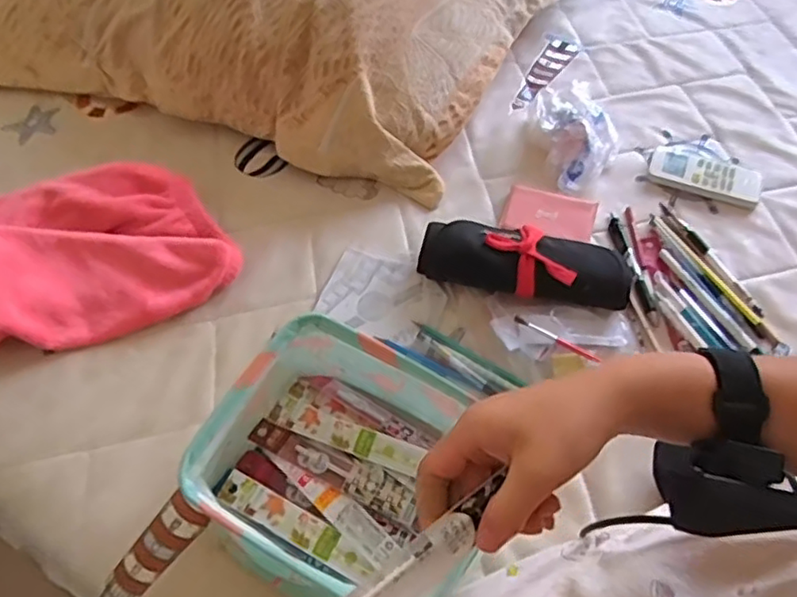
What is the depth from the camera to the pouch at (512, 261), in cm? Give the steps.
Opposite edges: (420, 246), (633, 282)
Physical size parallel to the image plane: about 22.4 cm
Size in the image = sqrt((633 - 420)^2 + (282 - 246)^2) = 216 px
Focal length: about 630 px
Depth = focal length * physical size / size in the image = 630 * 22.4 / 216 = 65.3 cm
